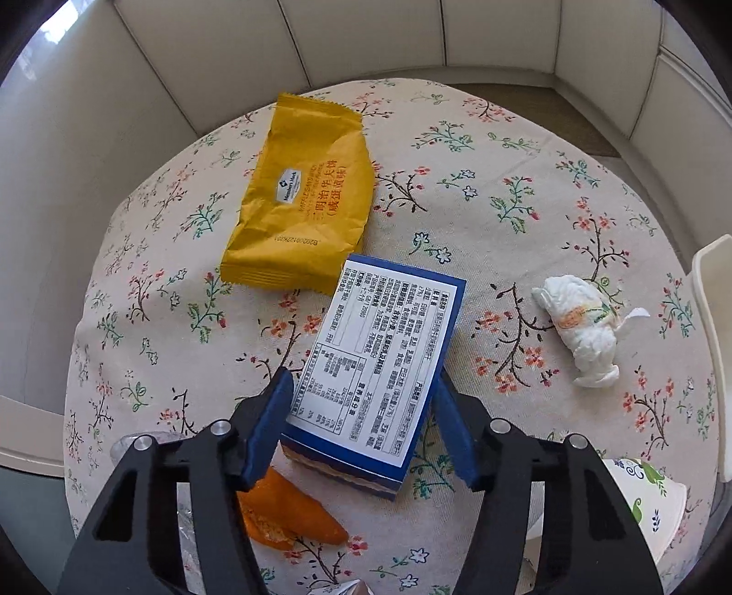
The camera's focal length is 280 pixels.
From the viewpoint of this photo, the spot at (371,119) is 8.1 in away.
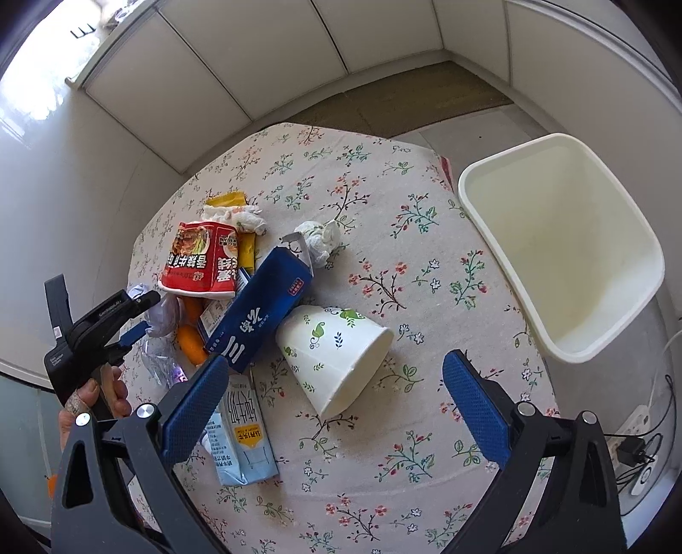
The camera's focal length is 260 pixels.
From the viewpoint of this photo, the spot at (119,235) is 22.7 in away.
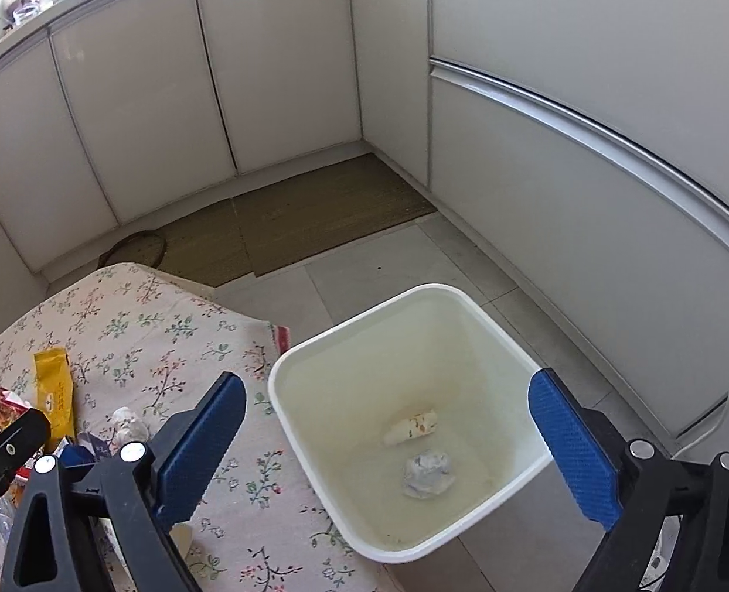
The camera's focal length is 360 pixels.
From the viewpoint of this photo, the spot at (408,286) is 29.4 in away.
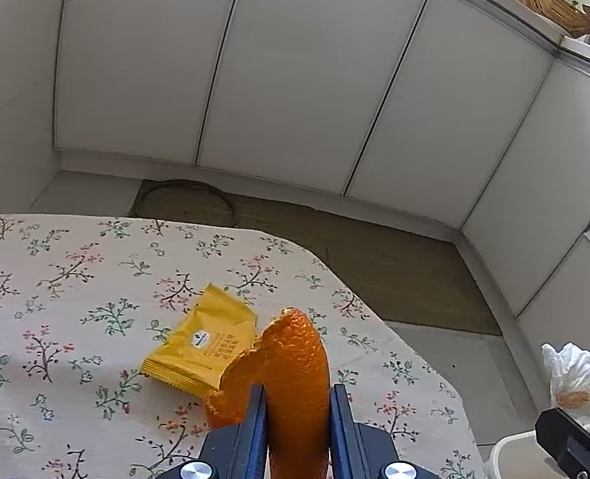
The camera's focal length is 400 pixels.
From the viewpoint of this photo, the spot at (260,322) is 15.3 in away.
